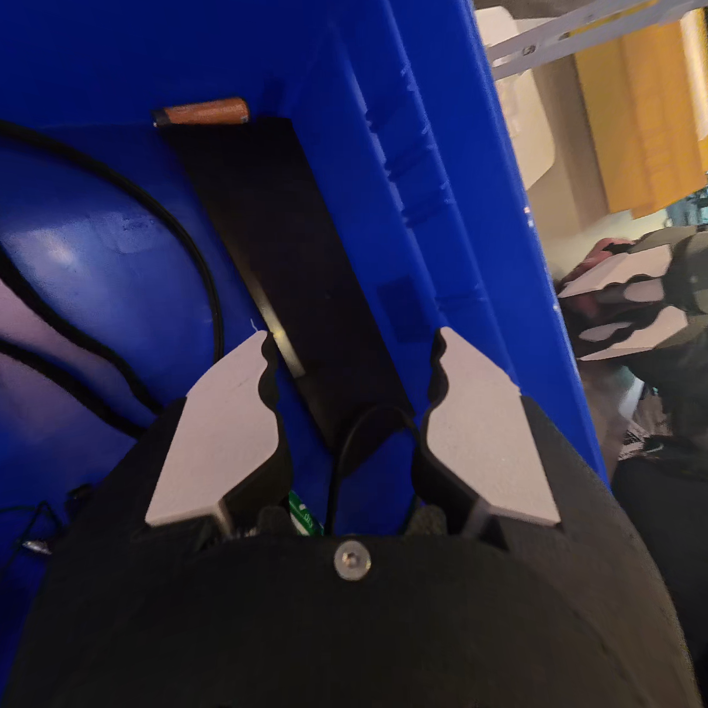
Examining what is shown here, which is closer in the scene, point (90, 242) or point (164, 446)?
point (164, 446)

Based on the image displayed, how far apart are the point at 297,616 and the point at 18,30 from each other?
15.8cm

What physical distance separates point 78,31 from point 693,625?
631 mm

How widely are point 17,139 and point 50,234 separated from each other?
1.33 inches

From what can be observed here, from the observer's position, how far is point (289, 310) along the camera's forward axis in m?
0.159

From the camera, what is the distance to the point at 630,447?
45.2 cm

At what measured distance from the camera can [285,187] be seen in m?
0.162

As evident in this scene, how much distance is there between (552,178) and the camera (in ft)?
1.212

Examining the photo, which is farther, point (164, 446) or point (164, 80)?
point (164, 80)

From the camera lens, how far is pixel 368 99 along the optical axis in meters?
0.127

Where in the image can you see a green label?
[304, 515]

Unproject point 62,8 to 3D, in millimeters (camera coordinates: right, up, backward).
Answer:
(-81, 95, -82)

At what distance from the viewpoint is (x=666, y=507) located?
1.243ft

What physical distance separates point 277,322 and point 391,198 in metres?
0.082

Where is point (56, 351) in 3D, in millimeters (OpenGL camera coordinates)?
(-113, 1, -113)

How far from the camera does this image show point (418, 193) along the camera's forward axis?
131 mm

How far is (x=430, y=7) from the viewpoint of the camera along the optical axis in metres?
0.101

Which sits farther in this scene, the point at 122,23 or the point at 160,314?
the point at 160,314
